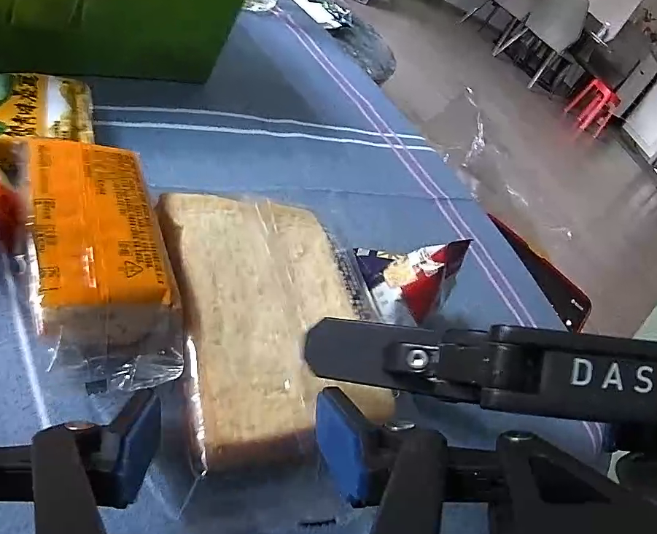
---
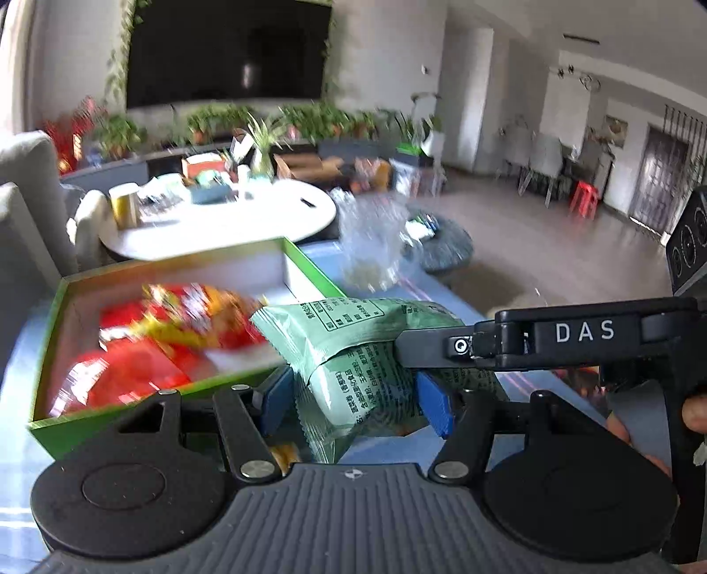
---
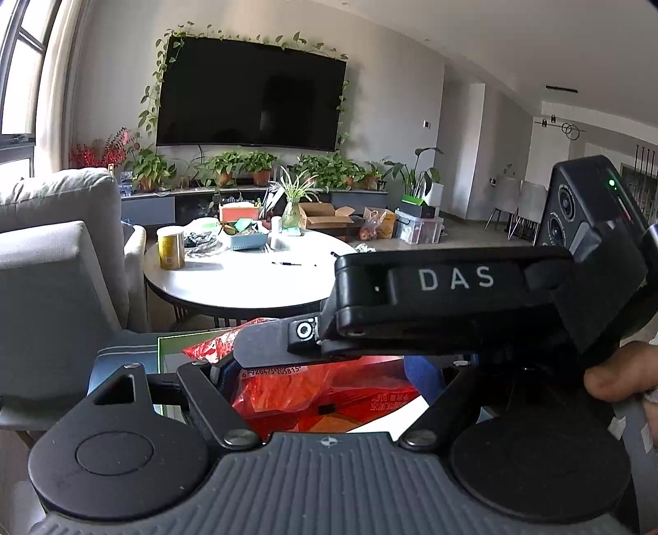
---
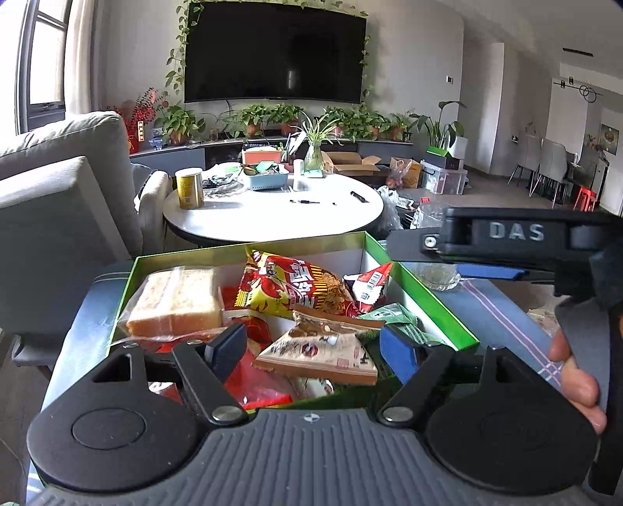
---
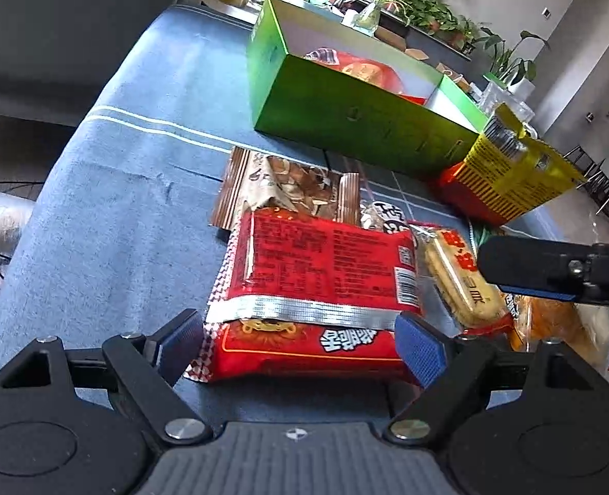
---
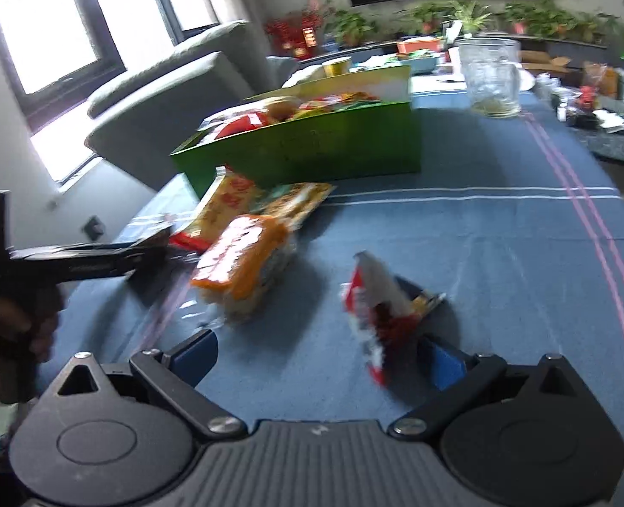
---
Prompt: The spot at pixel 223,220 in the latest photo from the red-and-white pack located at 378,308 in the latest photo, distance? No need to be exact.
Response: 16 cm

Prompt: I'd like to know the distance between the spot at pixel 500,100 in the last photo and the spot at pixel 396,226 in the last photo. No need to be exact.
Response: 24 cm

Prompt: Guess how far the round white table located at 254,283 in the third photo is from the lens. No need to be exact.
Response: 79 cm

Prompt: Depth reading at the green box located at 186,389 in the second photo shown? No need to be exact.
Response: 17 cm

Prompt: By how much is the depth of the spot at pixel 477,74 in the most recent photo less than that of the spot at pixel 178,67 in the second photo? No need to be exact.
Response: 133 cm

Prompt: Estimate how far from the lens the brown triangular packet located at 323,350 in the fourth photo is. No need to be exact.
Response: 17 cm

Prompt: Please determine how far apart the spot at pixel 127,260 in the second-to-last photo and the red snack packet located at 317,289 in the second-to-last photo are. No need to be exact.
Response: 8 cm

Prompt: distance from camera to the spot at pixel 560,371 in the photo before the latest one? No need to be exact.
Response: 8 cm

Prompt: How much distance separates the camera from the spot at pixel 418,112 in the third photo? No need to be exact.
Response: 296 cm

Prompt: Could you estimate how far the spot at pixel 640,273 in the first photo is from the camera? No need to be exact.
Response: 261 cm

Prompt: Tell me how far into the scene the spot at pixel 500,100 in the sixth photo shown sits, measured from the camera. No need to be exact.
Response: 29 cm

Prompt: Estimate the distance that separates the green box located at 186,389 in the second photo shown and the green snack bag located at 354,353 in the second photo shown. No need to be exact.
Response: 11 cm

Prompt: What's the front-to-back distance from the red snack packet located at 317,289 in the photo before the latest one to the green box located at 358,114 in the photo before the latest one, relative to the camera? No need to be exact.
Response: 13 cm

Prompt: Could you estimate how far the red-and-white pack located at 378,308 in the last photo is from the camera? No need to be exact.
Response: 13 cm

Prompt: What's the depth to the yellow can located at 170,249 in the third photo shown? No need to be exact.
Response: 79 cm

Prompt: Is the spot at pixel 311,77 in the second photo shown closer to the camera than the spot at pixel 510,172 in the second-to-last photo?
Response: no

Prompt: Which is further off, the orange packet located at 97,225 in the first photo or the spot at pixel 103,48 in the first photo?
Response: the spot at pixel 103,48 in the first photo

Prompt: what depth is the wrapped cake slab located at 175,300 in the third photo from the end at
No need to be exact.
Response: 21 cm

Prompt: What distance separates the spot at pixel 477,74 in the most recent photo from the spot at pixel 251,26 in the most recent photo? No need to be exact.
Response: 55 cm

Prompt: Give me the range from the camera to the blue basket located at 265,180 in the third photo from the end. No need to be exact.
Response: 96 cm

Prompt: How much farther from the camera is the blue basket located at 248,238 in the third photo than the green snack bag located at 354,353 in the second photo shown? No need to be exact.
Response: 86 cm

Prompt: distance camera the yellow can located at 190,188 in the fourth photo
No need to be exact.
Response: 80 cm

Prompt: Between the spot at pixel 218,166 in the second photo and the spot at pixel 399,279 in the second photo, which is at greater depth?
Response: the spot at pixel 218,166 in the second photo

